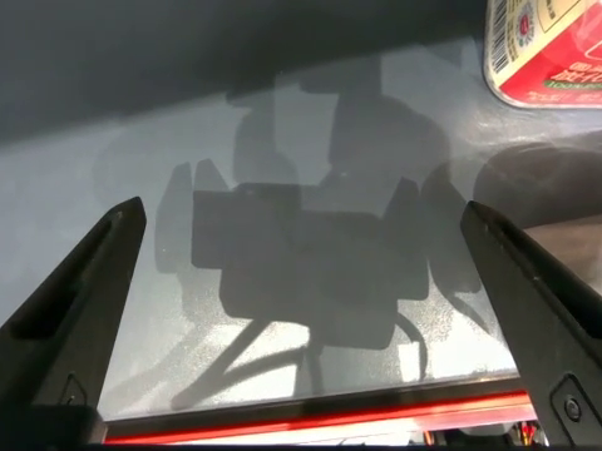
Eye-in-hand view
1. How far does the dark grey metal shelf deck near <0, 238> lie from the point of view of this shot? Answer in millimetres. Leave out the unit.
187
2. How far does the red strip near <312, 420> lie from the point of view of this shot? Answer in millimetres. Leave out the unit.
170
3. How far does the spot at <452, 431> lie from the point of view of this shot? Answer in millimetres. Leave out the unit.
172
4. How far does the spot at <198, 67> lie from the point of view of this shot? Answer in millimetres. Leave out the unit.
184
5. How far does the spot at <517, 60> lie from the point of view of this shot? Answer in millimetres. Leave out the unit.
142
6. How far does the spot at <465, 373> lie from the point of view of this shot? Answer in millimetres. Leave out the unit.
167
